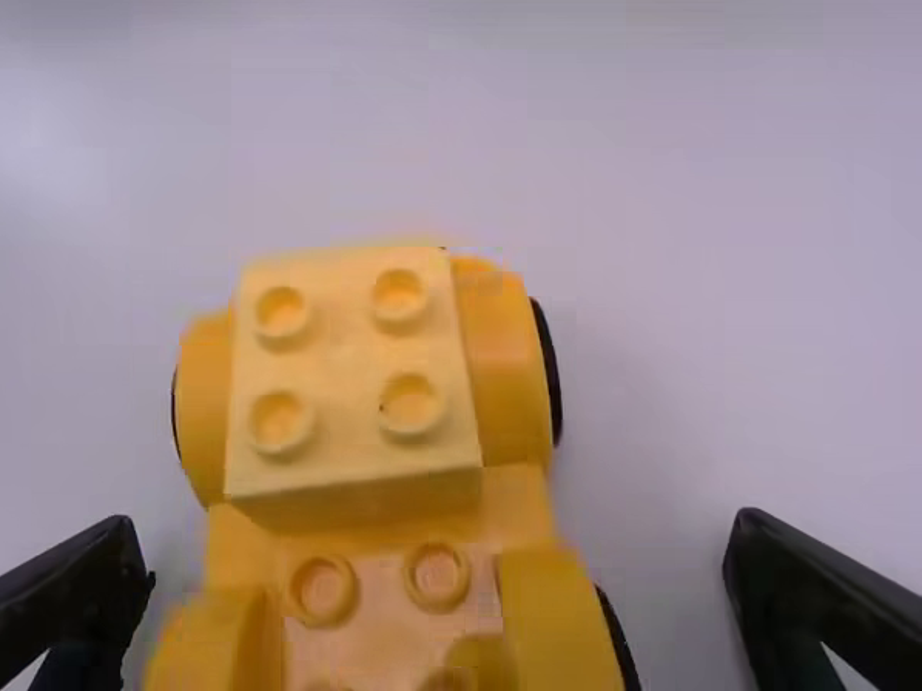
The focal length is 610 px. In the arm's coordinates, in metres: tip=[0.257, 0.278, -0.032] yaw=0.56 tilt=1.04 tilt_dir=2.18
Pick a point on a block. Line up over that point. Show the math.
Block: pixel (352, 429)
Going straight down, the gripper lands at: (434, 549)
Gap right in the picture ≈ -0.008 m
Gap up in the picture ≈ 0.008 m
Picture right, in the arm's axes = (cos(yaw), sin(yaw)) = (cos(0.56), sin(0.56)) = (0.847, 0.531)
Picture up, in the arm's axes = (-sin(yaw), cos(yaw)) = (-0.531, 0.847)
Move = gap right * picture right + gap up * picture up = -0.008 * (0.847, 0.531) + 0.008 * (-0.531, 0.847) = (-0.011, 0.003) m
Target = tip + move = (0.257, 0.278) + (-0.011, 0.003) = (0.246, 0.281) m
Distance to move = sqrt((-0.011)^2 + 0.003^2) = 0.011 m
Lined up before the move (within 0.02 m)? 0.011 < 0.02, so yes
